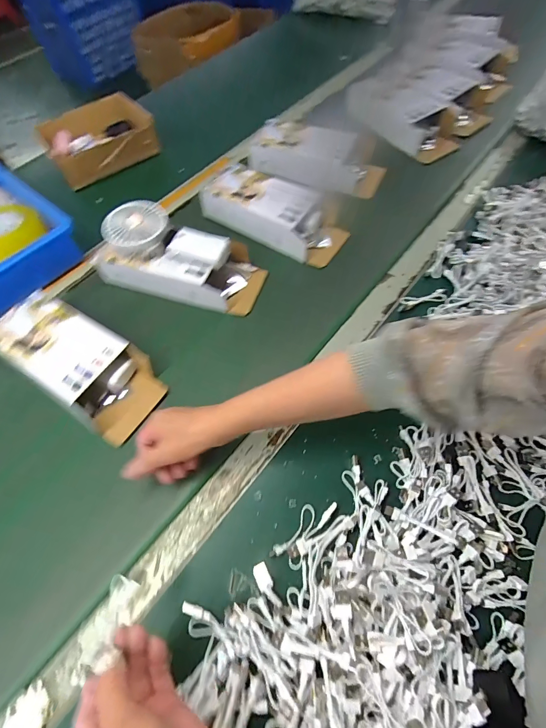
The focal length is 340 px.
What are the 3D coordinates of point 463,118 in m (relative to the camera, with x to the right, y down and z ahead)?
(0.407, -0.523, 0.731)

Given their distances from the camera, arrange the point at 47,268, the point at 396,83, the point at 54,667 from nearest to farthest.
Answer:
the point at 54,667 < the point at 47,268 < the point at 396,83

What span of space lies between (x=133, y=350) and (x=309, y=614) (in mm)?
366

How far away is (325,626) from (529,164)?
82.8 cm

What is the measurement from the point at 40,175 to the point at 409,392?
823 millimetres

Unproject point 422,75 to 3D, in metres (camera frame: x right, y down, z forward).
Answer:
(0.318, -0.611, 0.729)

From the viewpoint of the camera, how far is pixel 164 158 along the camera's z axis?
765mm

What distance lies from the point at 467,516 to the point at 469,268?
336mm

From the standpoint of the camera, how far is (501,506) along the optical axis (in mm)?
377

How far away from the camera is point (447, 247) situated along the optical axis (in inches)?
21.41

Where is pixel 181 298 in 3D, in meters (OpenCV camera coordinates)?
(-0.146, -0.103, 0.552)

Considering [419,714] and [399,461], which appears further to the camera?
[399,461]

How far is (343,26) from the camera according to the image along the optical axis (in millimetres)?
997

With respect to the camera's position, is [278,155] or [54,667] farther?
[278,155]

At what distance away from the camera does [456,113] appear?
705 millimetres

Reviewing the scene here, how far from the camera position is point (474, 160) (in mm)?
668

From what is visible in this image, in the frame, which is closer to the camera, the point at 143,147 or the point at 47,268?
the point at 47,268

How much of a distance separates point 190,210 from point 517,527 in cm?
69.4

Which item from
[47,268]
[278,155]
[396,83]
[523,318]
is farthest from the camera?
[396,83]

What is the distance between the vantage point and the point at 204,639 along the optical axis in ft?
1.08

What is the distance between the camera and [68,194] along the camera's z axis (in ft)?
2.31

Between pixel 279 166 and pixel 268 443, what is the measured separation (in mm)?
545

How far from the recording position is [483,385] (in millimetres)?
273
